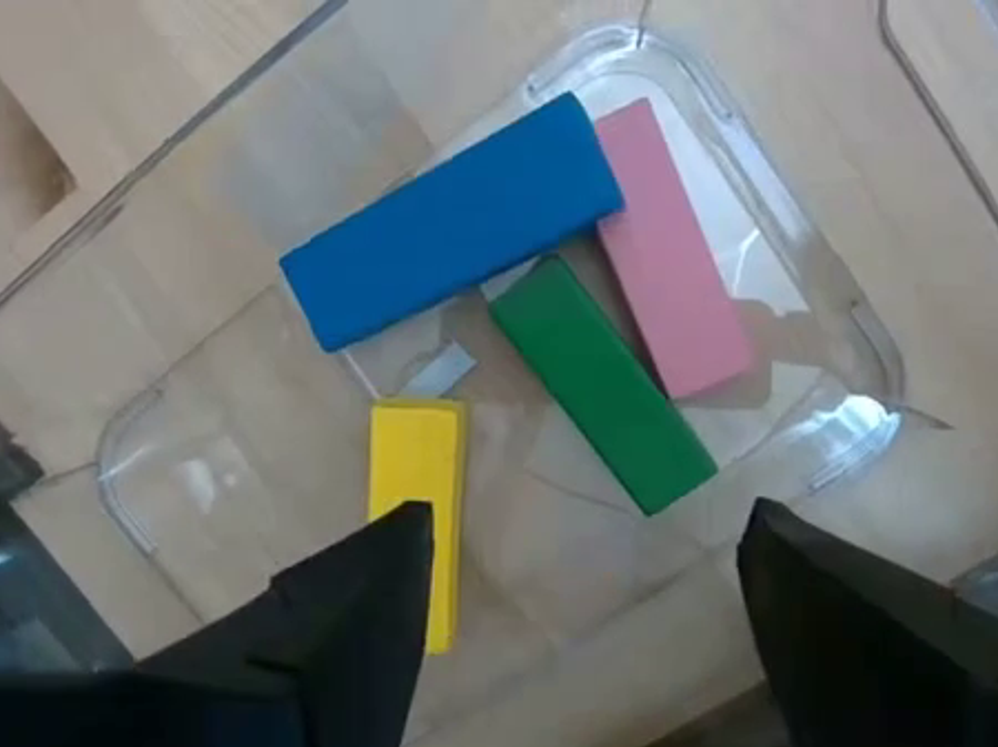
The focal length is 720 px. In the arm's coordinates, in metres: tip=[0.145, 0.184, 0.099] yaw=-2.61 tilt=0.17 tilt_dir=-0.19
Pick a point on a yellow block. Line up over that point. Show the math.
Yellow block: pixel (418, 424)
Going straight down, the gripper lands at: (608, 393)
Offset right in the image ≈ -0.052 m
Offset up in the image ≈ -0.010 m
Image right, in the arm's axes = (cos(yaw), sin(yaw)) = (cos(-2.61), sin(-2.61)) = (-0.862, -0.507)
Image up, in the arm's axes = (-sin(yaw), cos(yaw)) = (0.507, -0.862)
Move = offset right × image right + offset up × image up = -0.052 × (-0.862, -0.507) + (-0.010) × (0.507, -0.862) = (0.040, 0.035) m
Target = tip + move = (0.145, 0.184) + (0.040, 0.035) = (0.185, 0.219) m
Distance to move = √(0.040² + 0.035²) = 0.053 m
Lined up before moving (within 0.02 m)? 0.053 ≥ 0.02, so no
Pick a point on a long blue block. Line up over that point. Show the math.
Long blue block: pixel (520, 191)
Going straight down, the gripper lands at: (608, 393)
Offset right in the image ≈ -0.024 m
Offset up in the image ≈ 0.052 m
Image right, in the arm's axes = (cos(yaw), sin(yaw)) = (cos(-2.61), sin(-2.61)) = (-0.862, -0.507)
Image up, in the arm's axes = (-sin(yaw), cos(yaw)) = (0.507, -0.862)
Move = offset right × image right + offset up × image up = -0.024 × (-0.862, -0.507) + 0.052 × (0.507, -0.862) = (0.047, -0.033) m
Target = tip + move = (0.145, 0.184) + (0.047, -0.033) = (0.192, 0.151) m
Distance to move = √(0.047² + (-0.033)²) = 0.057 m
Lined up before moving (within 0.02 m)? 0.057 ≥ 0.02, so no
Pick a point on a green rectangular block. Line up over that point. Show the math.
Green rectangular block: pixel (555, 324)
Going straight down, the gripper lands at: (608, 393)
Offset right in the image ≈ -0.015 m
Offset up in the image ≈ 0.018 m
Image right, in the arm's axes = (cos(yaw), sin(yaw)) = (cos(-2.61), sin(-2.61)) = (-0.862, -0.507)
Image up, in the arm's axes = (-sin(yaw), cos(yaw)) = (0.507, -0.862)
Move = offset right × image right + offset up × image up = -0.015 × (-0.862, -0.507) + 0.018 × (0.507, -0.862) = (0.022, -0.008) m
Target = tip + move = (0.145, 0.184) + (0.022, -0.008) = (0.167, 0.176) m
Distance to move = √(0.022² + (-0.008)²) = 0.023 m
Lined up before moving (within 0.02 m)? 0.023 ≥ 0.02, so no
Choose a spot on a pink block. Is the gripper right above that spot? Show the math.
Pink block: pixel (653, 240)
Going straight down, the gripper lands at: (608, 393)
Offset right in the image ≈ 0.010 m
Offset up in the image ≈ 0.041 m
Image right, in the arm's axes = (cos(yaw), sin(yaw)) = (cos(-2.61), sin(-2.61)) = (-0.862, -0.507)
Image up, in the arm's axes = (-sin(yaw), cos(yaw)) = (0.507, -0.862)
Move = offset right × image right + offset up × image up = 0.010 × (-0.862, -0.507) + 0.041 × (0.507, -0.862) = (0.012, -0.040) m
Target = tip + move = (0.145, 0.184) + (0.012, -0.040) = (0.157, 0.144) m
Distance to move = √(0.012² + (-0.040)²) = 0.042 m
Lined up (within 0.02 m)? 0.042 ≥ 0.02, so no
